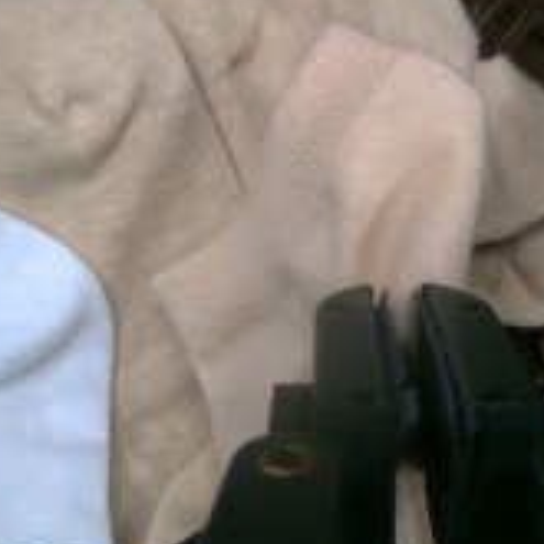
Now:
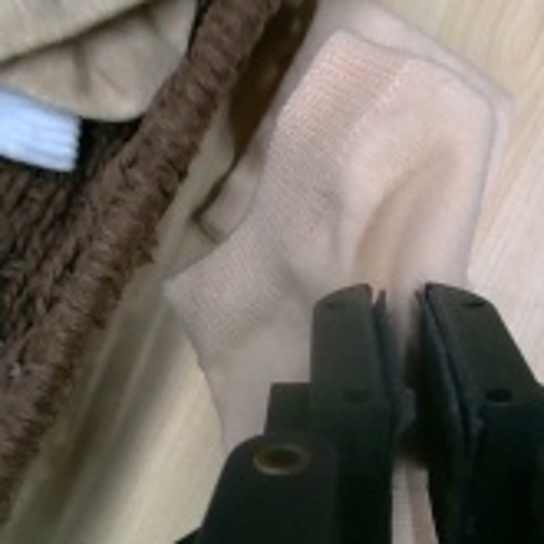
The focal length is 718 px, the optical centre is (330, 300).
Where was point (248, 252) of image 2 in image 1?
moved
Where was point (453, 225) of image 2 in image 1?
moved
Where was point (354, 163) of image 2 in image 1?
moved
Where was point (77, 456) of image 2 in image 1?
out of view
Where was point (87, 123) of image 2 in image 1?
hidden
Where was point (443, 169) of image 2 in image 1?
moved
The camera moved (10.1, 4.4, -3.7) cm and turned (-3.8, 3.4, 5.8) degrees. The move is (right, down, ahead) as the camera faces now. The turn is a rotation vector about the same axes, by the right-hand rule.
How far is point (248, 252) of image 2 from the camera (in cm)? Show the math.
Same point in image 1: it moved, so can't triangulate
Depth ~ 14.8 cm
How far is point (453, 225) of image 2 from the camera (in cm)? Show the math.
Same point in image 1: it moved, so can't triangulate
Depth ~ 12.8 cm
